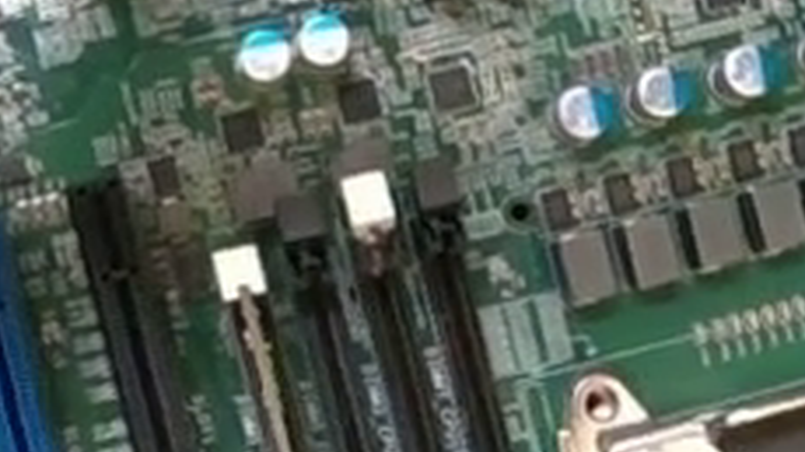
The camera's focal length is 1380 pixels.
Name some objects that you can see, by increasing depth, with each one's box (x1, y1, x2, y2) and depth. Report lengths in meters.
white plastic connector: [210, 245, 270, 301]; 0.197 m
white plastic connector: [340, 172, 399, 242]; 0.198 m

